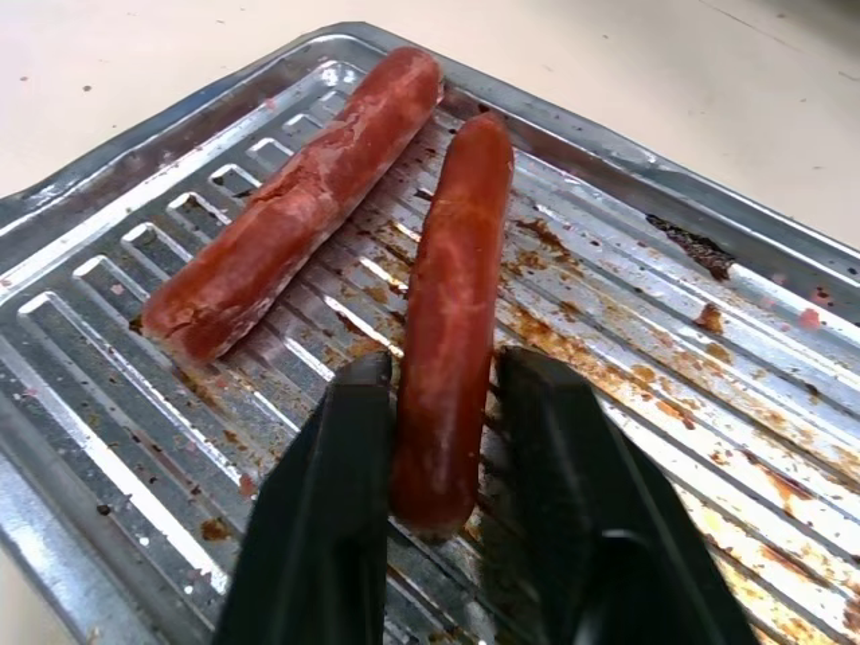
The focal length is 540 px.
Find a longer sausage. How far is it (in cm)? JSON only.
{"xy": [289, 210], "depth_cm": 10.7}
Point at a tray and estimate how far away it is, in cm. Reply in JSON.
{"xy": [121, 229], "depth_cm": 12.4}
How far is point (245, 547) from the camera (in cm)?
5.9
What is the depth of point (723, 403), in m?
0.103
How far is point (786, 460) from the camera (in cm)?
9.7
